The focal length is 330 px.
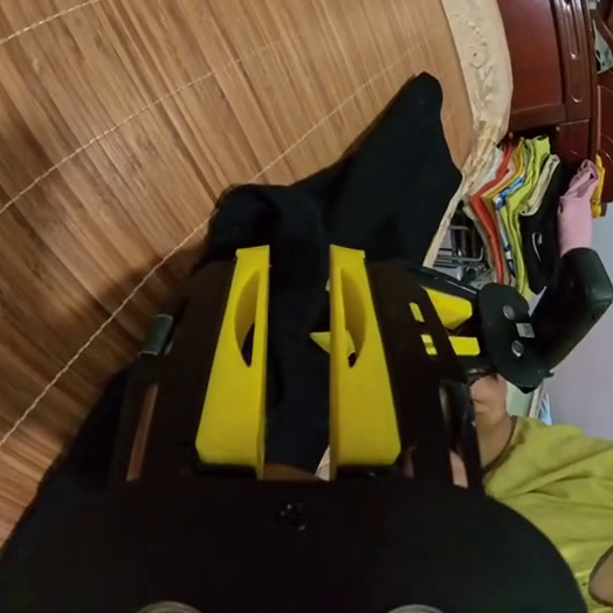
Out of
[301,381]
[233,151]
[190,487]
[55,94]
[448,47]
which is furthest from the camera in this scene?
[448,47]

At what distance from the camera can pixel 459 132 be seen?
548 mm

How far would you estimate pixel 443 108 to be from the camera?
476mm

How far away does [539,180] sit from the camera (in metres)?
0.697

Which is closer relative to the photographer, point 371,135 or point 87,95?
point 87,95

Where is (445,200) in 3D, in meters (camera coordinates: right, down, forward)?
(0.213, -0.155, 0.460)

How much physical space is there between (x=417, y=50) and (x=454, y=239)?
25.29 inches

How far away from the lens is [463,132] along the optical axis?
576mm

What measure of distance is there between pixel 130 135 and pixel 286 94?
0.411 feet

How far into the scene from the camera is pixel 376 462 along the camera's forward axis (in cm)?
6.6

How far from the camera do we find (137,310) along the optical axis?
0.159 metres

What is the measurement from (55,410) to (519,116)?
106.1 cm

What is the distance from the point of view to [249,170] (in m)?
0.198

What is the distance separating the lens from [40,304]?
0.389 feet

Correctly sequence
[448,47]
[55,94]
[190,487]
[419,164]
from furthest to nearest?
[448,47] → [419,164] → [55,94] → [190,487]

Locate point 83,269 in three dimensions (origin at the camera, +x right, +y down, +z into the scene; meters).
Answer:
(-0.104, -0.014, 0.132)

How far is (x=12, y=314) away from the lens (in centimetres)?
10.9

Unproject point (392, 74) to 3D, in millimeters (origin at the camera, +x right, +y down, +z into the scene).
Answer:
(109, -277, 329)

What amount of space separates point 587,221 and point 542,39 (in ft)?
1.603

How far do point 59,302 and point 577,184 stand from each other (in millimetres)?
1052

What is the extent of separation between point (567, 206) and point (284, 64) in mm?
828

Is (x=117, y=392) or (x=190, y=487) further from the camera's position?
(x=117, y=392)

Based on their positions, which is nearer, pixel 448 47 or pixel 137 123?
pixel 137 123
